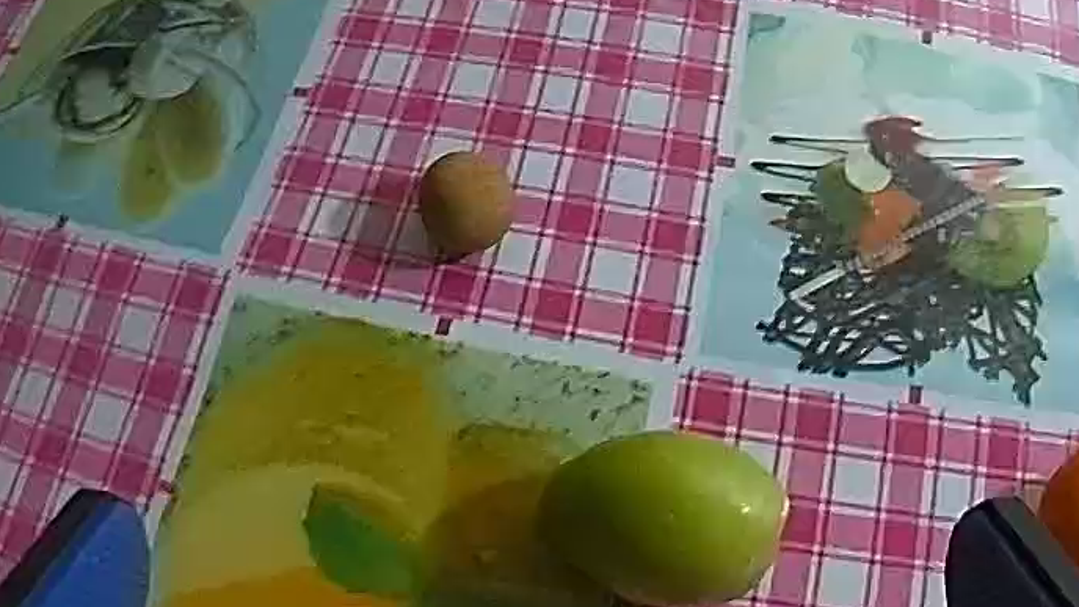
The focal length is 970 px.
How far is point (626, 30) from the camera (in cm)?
29.2
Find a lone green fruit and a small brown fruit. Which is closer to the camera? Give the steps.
Lone green fruit: pixel (661, 535), depth ≈ 18.9 cm
Small brown fruit: pixel (465, 206), depth ≈ 24.2 cm
Compare the depths: 18.9 < 24.2
Answer: lone green fruit
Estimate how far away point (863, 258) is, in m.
0.252
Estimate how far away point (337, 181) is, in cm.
27.1
